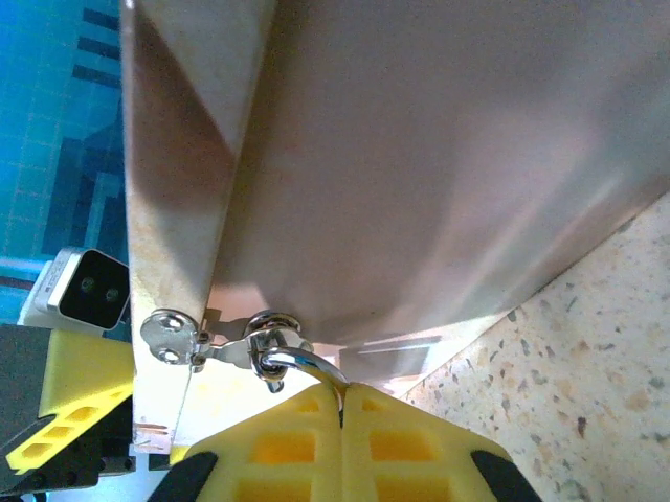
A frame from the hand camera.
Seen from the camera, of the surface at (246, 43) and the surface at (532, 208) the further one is the surface at (532, 208).
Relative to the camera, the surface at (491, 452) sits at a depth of 63 millimetres.
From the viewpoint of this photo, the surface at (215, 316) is 87 millimetres away.
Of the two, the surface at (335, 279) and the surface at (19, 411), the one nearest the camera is the surface at (335, 279).
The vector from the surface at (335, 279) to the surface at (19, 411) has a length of 146 millimetres.
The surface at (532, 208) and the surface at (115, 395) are 168 millimetres apart.
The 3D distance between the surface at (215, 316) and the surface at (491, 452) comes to 58 millimetres.
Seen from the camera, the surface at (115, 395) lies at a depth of 165 millimetres.
